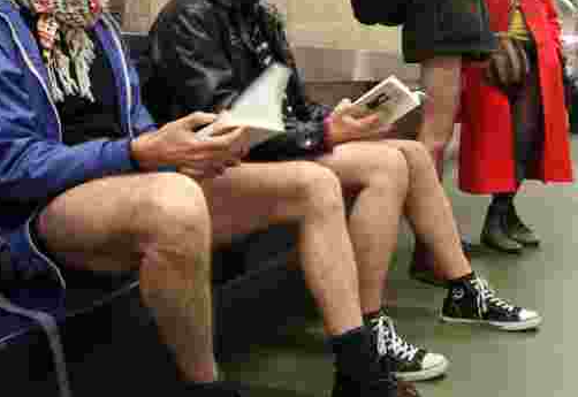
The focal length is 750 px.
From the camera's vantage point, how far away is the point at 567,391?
1.86 metres

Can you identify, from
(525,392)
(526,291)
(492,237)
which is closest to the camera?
(525,392)

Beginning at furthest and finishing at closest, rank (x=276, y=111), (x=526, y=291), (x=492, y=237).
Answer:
(x=492, y=237) → (x=526, y=291) → (x=276, y=111)

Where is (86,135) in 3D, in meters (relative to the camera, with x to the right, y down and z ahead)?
(-0.43, -0.14, 1.68)

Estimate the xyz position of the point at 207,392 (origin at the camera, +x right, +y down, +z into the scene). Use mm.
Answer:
(-150, 370, 1514)

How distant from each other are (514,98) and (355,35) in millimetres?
2393

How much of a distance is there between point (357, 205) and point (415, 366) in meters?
0.44

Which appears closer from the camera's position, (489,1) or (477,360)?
(477,360)

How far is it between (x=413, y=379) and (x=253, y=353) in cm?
51

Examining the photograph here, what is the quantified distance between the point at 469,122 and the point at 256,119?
1.94m

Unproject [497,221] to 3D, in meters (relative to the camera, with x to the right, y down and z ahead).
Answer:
(0.93, 0.10, 3.28)

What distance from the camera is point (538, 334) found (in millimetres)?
2246

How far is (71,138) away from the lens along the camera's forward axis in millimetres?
1650

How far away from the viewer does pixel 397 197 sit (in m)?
1.98

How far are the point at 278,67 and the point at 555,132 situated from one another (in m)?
2.03

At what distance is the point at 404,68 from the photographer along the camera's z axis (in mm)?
5754

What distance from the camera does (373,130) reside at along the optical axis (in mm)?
1981

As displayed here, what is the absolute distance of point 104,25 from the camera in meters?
1.75

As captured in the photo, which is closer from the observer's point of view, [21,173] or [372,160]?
[21,173]

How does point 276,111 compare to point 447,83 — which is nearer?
point 276,111

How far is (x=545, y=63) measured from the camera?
10.3ft

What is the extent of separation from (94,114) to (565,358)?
1399 mm

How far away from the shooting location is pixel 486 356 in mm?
2107
